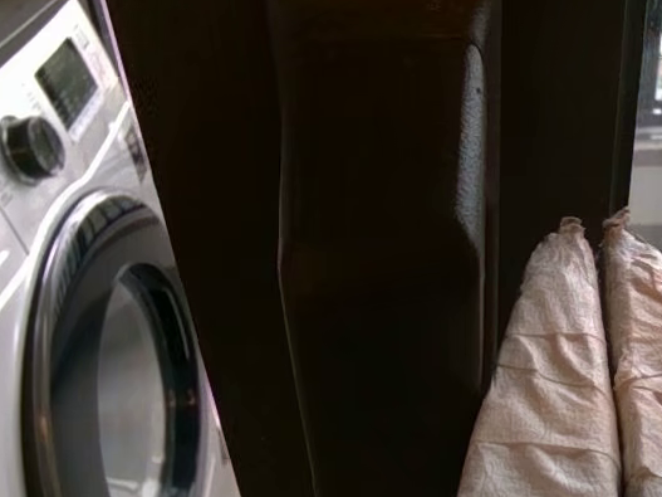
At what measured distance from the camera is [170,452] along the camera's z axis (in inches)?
44.94

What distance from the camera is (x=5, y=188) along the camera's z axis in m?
0.79

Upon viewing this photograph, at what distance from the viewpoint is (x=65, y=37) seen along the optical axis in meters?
0.98

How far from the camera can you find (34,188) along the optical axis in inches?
33.11

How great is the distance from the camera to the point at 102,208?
0.94 m

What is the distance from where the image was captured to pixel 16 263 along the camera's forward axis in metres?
0.78

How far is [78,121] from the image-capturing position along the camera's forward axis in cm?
95.1
